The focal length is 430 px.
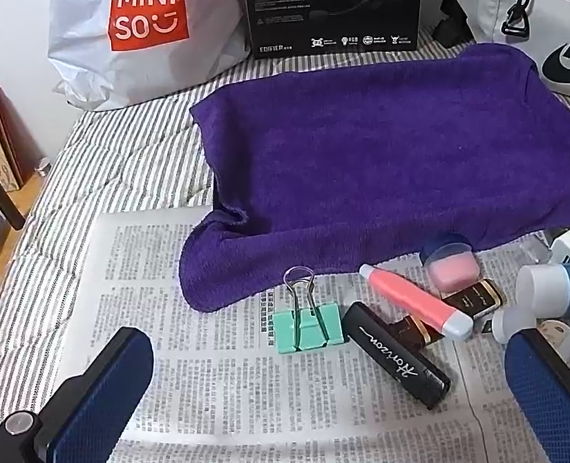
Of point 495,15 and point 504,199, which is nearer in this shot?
point 504,199

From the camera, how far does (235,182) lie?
1.109 ft

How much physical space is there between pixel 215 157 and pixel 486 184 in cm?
22.4

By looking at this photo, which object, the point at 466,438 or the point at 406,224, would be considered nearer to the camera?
the point at 466,438

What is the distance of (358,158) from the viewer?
1.179ft

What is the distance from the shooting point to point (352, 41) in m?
0.485

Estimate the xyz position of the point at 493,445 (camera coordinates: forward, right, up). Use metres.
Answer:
(0.196, 0.113, -0.123)

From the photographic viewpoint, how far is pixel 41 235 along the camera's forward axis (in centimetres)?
35.8

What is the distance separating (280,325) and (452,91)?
1.013ft

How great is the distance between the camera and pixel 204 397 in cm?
24.6

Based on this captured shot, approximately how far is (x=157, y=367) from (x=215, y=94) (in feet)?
0.851

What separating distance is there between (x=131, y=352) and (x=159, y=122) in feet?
1.280

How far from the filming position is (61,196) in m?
0.388

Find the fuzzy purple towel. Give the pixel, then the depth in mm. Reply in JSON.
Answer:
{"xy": [391, 144], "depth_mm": 366}

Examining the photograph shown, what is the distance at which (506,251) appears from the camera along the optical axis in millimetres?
284

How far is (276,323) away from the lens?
0.261 meters

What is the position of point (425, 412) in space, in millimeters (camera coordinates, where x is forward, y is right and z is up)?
(219, 78, -105)

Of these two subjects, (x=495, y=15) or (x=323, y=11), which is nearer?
(x=495, y=15)
